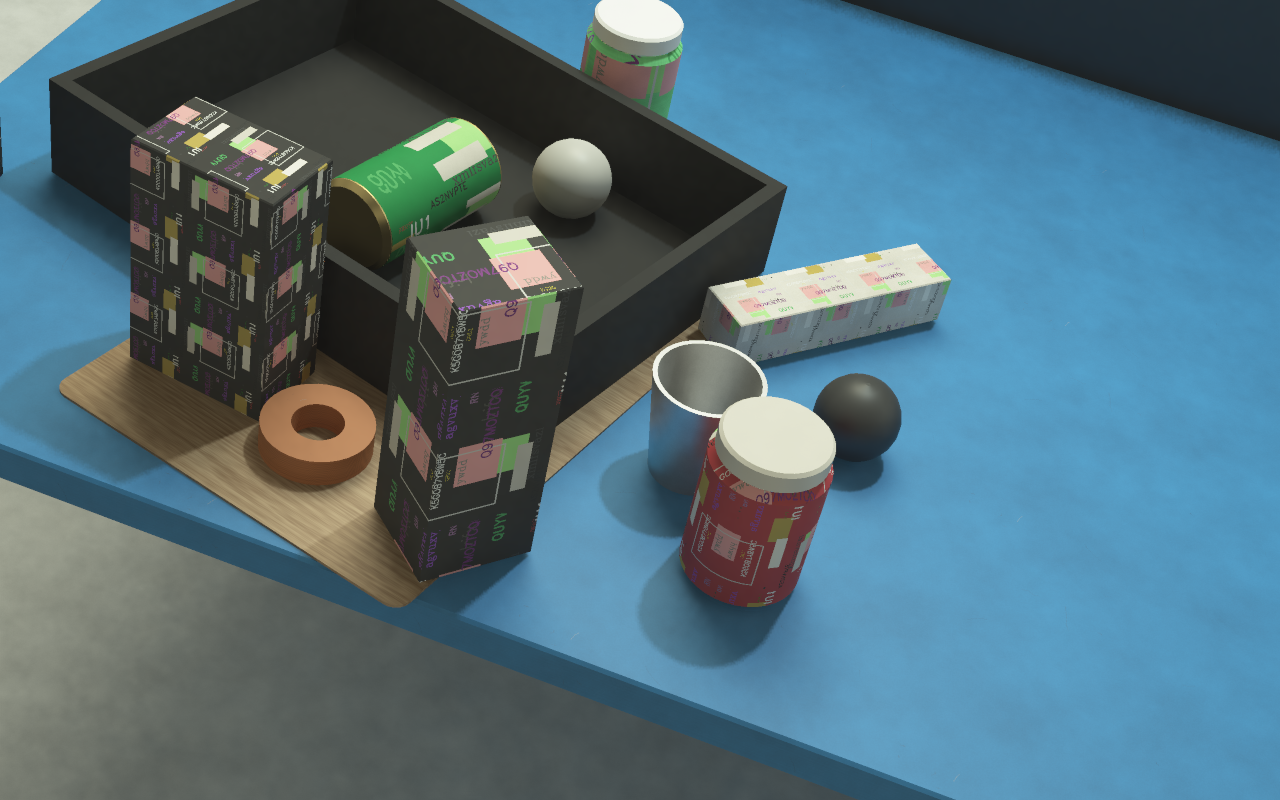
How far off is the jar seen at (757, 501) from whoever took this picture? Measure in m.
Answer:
1.05 m, roughly.
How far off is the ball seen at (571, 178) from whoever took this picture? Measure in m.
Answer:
1.32 m, roughly.
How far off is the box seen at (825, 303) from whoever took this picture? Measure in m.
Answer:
1.28 m, roughly.
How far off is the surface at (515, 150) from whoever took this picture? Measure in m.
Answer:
1.41 m, roughly.
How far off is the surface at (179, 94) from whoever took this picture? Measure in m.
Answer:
1.35 m, roughly.
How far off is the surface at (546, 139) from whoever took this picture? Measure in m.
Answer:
1.41 m, roughly.
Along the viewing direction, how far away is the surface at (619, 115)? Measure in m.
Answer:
Estimated at 1.36 m.
